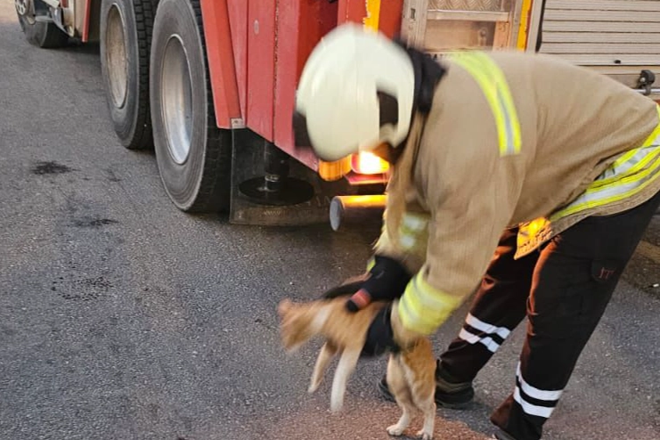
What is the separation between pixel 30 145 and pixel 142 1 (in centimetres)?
148

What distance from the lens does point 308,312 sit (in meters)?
2.29

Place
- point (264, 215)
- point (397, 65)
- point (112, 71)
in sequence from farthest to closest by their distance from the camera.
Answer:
1. point (112, 71)
2. point (264, 215)
3. point (397, 65)

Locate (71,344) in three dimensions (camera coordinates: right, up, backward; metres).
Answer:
(-1.12, -0.54, -3.30)

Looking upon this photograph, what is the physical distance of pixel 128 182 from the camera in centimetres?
517

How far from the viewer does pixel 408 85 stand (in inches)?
72.7

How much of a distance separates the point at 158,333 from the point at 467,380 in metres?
1.38

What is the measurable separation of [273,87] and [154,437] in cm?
162

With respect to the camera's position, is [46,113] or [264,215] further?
[46,113]

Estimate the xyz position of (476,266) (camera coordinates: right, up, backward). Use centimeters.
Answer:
(38, -12, -198)

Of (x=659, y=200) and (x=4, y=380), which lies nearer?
(x=659, y=200)

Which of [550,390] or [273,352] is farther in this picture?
[273,352]

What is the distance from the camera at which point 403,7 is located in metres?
2.92

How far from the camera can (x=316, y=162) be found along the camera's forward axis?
3232mm

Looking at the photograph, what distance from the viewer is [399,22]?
2947mm

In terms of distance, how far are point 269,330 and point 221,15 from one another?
5.41 ft

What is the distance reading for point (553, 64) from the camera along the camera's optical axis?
2.17 m

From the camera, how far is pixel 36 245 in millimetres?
4188

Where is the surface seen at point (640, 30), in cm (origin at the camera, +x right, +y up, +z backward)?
(142, 86, -347)

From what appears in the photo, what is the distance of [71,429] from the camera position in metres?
2.77

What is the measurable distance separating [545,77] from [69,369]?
7.19 ft

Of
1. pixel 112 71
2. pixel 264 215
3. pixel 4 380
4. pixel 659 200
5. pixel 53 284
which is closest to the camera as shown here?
pixel 659 200

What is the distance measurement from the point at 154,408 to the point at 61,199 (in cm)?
231
